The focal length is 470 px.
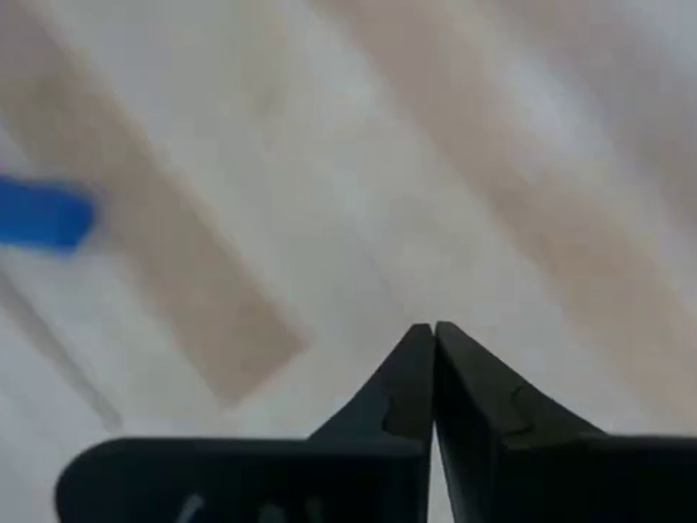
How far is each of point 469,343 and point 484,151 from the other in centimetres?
9.6

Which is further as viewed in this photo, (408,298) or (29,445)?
(29,445)

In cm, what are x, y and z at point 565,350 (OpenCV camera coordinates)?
(7.8, 3.2, 16.5)

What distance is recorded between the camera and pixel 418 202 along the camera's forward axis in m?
0.175

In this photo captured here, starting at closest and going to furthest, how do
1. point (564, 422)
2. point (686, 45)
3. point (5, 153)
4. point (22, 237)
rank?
1. point (564, 422)
2. point (686, 45)
3. point (22, 237)
4. point (5, 153)

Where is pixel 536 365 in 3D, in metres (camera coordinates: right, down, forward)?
(0.069, 0.038, 0.168)

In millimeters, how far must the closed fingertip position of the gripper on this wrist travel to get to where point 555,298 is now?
78

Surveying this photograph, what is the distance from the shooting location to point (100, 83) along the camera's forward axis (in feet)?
0.677

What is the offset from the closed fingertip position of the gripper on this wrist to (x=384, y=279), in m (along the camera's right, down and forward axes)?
(-0.006, -0.012, 0.073)

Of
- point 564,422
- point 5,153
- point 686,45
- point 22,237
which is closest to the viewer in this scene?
point 564,422

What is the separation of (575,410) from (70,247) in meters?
0.216

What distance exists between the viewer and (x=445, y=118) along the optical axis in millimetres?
170

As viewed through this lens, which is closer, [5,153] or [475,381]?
[475,381]

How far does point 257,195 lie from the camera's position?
7.54 inches

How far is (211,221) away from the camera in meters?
0.198

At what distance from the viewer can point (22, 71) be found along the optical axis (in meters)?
0.216

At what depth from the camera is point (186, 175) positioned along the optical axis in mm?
199

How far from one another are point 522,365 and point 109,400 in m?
0.178

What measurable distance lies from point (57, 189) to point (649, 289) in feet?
0.765

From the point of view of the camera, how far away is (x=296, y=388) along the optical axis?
0.636ft

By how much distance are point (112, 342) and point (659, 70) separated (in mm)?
238

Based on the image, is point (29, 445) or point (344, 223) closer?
point (344, 223)

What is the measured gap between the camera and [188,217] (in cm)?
20.1

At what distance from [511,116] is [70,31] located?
185 mm

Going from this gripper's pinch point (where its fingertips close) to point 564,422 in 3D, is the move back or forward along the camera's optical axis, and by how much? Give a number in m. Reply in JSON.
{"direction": "back", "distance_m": 0.047}

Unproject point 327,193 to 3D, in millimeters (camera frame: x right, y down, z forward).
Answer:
(-8, -26, 184)

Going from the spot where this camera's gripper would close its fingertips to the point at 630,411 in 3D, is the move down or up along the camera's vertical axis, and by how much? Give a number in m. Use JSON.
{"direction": "down", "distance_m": 0.034}
